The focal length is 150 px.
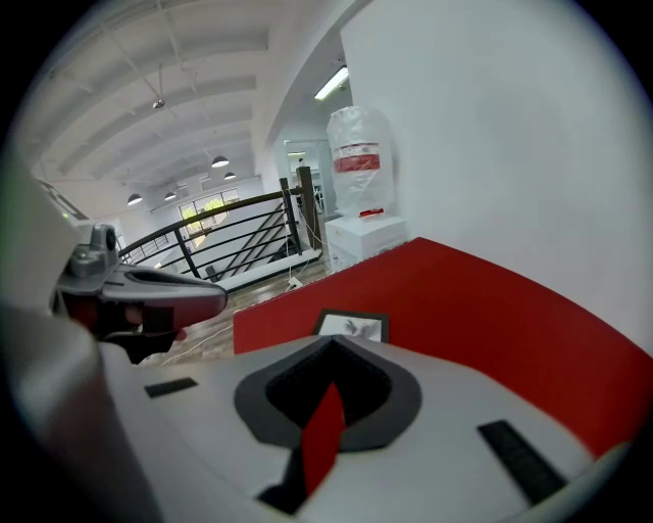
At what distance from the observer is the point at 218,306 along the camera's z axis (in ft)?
0.39

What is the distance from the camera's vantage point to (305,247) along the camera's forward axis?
2.67 m

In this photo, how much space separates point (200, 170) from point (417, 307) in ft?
19.37

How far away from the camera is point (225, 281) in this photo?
2016 millimetres

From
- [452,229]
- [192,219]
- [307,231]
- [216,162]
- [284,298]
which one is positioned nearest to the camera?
[284,298]

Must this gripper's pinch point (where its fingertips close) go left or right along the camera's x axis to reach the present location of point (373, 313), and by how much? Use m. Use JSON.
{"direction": "right", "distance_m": 0.107}

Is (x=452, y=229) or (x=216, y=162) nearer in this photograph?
(x=452, y=229)

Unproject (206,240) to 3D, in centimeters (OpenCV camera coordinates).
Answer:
(-188.0, -30.1, 196.3)

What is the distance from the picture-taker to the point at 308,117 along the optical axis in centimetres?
319.9

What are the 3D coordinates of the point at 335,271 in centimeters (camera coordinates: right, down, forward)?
(2.7, 6.2, 87.7)

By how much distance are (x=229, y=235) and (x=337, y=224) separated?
7.165 feet

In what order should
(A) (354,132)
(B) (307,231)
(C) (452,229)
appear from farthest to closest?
(B) (307,231) → (C) (452,229) → (A) (354,132)

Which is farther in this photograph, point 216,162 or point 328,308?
point 216,162

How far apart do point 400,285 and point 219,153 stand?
572.5cm

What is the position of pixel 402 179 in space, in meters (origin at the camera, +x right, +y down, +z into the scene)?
(0.345, -0.388, 0.649)

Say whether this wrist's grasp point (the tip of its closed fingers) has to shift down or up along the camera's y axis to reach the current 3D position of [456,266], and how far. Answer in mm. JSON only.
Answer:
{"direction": "up", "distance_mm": 34}

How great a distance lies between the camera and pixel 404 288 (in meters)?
0.40

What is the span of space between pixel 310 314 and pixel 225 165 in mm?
5524

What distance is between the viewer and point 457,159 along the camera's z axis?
0.40 metres

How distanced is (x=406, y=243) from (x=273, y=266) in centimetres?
198.6

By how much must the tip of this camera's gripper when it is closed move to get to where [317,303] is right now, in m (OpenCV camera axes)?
(-0.026, 0.061, 0.288)

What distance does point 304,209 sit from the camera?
6.904 feet

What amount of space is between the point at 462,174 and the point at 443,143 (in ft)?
0.46

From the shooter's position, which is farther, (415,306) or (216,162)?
(216,162)

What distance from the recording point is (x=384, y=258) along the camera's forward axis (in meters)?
0.55

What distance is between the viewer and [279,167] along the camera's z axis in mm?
3566

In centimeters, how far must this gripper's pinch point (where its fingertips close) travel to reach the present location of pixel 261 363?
5.2
